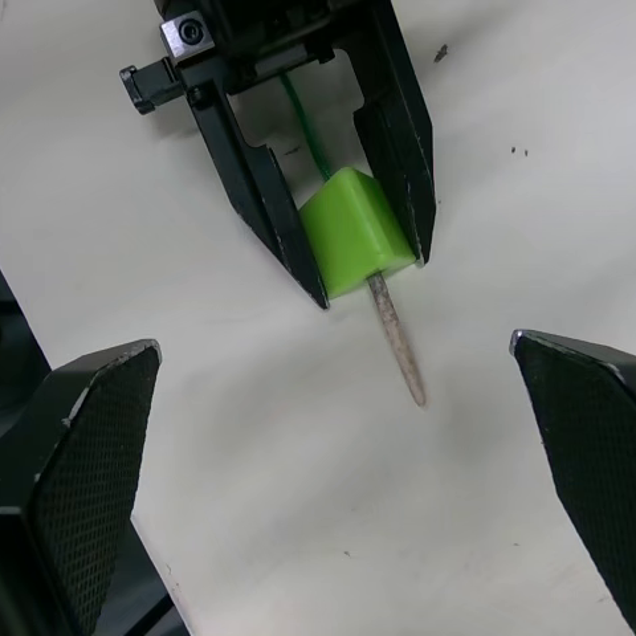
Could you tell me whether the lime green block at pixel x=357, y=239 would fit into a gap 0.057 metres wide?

Yes

